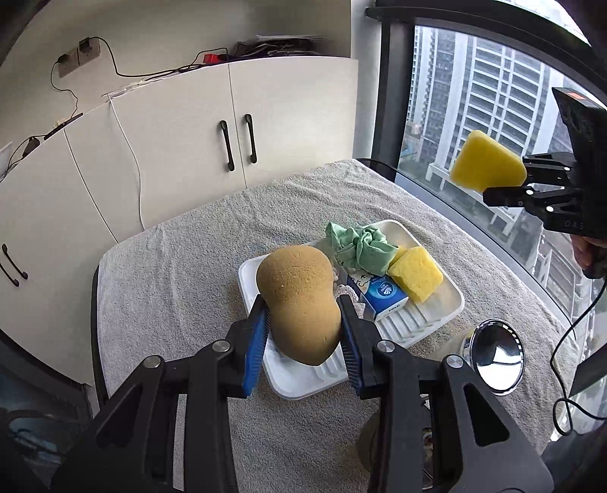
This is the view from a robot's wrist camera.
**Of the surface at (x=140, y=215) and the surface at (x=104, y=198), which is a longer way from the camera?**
surface at (x=140, y=215)

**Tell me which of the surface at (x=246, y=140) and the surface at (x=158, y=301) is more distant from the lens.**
surface at (x=246, y=140)

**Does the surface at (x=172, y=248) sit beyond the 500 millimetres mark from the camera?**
No.

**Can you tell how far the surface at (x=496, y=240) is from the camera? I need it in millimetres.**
390

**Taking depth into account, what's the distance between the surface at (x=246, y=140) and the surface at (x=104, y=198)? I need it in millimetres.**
373

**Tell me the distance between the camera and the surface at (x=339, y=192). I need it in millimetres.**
498

